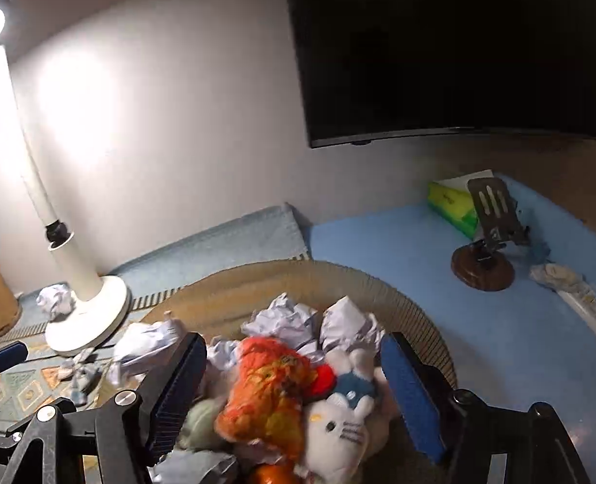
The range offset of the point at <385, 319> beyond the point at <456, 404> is 0.171 meters.
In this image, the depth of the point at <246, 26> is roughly 0.318 meters.
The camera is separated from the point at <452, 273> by 0.357 meters.
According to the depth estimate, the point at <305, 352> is 0.228 meters from the camera.
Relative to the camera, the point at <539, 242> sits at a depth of 0.355 meters.
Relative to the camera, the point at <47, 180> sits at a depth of 0.339 meters.
